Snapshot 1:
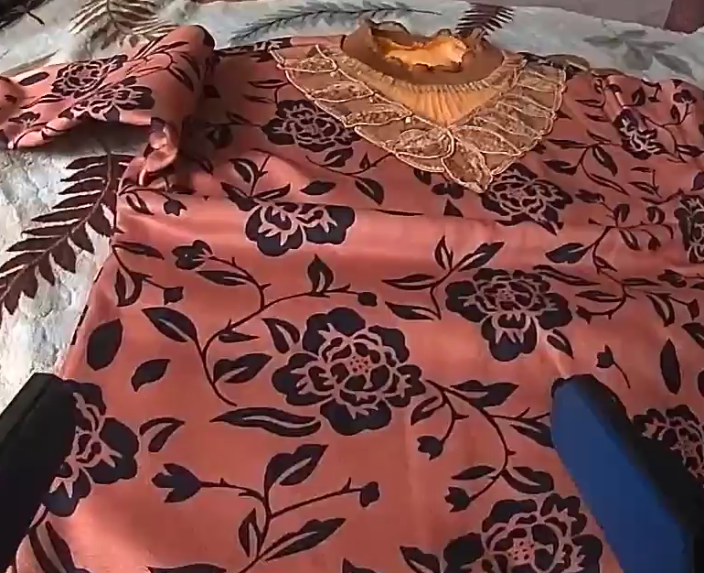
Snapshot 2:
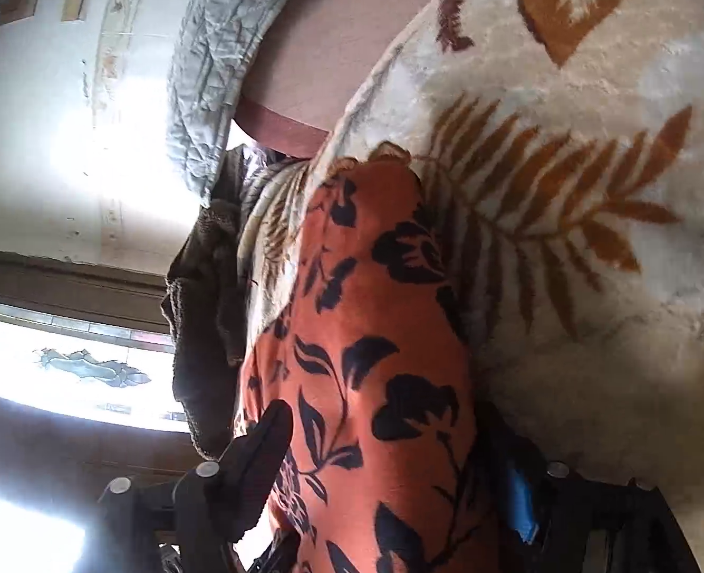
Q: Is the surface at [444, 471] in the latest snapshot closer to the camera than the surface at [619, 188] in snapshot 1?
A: Yes.
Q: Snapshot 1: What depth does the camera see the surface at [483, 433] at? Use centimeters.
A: 27.7cm.
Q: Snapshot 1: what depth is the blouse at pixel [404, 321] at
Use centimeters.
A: 31.1cm.
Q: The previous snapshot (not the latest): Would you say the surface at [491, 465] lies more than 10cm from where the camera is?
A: Yes.
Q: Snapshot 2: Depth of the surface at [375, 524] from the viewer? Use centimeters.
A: 8.0cm.
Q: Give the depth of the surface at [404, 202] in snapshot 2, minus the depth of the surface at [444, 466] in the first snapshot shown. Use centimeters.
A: -12.5cm.
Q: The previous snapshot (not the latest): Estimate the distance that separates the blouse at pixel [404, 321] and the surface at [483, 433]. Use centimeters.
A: 7.7cm.
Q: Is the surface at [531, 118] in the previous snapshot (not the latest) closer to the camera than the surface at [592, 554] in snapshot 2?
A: No.
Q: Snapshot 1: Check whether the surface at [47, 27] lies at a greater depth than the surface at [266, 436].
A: Yes.
